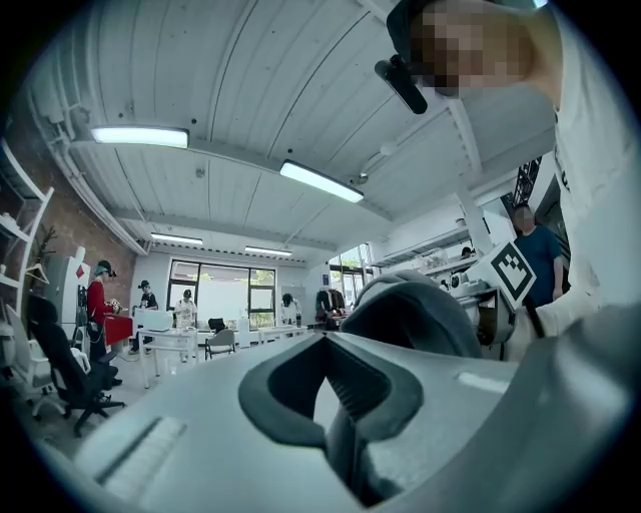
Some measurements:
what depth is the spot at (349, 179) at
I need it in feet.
7.2 ft from the camera.

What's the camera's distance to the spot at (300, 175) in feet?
Estimated at 5.3 ft.

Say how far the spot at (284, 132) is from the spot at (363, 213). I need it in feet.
It's about 7.3 ft.

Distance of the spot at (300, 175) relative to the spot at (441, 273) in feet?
Looks like 8.2 ft.

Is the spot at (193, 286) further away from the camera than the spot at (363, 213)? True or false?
True

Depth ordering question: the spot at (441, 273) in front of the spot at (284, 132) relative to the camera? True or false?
False

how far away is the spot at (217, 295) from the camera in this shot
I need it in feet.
About 13.7 ft.

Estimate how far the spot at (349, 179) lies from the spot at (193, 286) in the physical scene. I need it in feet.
Roughly 16.8 ft.

